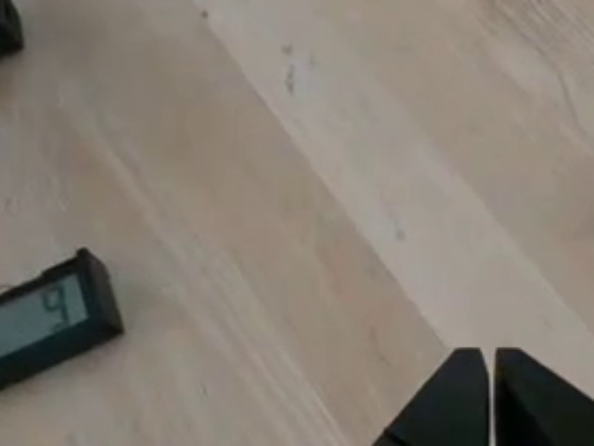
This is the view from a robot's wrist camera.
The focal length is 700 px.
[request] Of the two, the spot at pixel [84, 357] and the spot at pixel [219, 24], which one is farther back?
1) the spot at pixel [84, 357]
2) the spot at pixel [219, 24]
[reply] 2)
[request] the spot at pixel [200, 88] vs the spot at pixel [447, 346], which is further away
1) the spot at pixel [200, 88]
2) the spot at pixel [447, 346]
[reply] 1)
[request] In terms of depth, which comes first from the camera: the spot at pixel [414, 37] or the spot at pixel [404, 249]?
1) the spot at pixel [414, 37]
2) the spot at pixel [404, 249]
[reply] 2)
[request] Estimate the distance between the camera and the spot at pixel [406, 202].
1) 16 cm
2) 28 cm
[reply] 2)
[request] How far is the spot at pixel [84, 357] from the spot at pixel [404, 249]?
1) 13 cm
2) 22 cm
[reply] 1)
